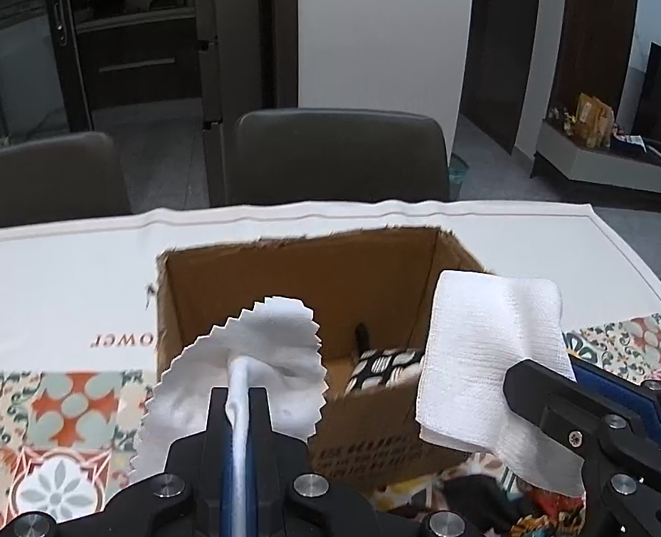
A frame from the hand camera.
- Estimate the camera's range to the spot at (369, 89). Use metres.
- 1.39 meters.
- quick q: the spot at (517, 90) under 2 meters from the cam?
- Nope.
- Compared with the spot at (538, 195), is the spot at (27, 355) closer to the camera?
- Yep.
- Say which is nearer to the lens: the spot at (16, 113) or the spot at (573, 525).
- The spot at (573, 525).
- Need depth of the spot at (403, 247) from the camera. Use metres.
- 0.36 meters.
